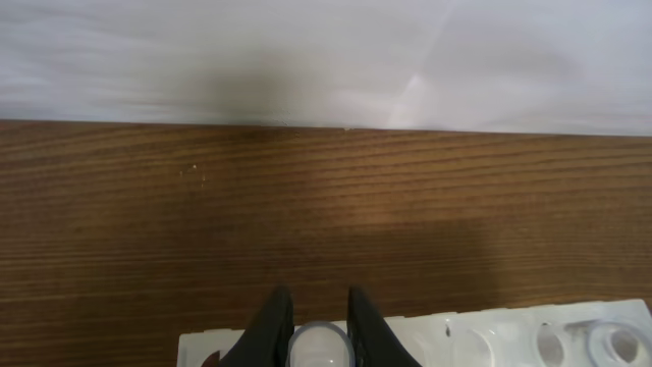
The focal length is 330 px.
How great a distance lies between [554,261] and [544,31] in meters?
0.158

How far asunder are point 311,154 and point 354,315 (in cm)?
18.6

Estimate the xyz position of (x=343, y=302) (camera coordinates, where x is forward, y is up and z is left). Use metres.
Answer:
(0.210, -0.075, -0.015)

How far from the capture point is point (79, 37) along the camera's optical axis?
0.612 ft

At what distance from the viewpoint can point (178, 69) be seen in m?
0.212

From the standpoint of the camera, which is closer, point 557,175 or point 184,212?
point 184,212

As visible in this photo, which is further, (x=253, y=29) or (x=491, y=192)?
(x=491, y=192)

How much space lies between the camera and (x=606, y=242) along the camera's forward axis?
9.86 inches

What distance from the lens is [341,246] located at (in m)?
0.226

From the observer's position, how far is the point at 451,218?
24.5cm

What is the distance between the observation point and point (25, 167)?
22.6cm

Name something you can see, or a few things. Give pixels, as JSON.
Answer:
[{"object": "test tube", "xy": [321, 350]}]

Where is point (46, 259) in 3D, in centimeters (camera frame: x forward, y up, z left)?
(20.1, -4.6, 16.9)

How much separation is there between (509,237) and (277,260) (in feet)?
0.561

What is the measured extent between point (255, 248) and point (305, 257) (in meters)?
0.034

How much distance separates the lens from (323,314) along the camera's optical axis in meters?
0.205

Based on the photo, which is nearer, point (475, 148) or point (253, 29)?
point (253, 29)

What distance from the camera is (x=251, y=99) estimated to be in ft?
0.786
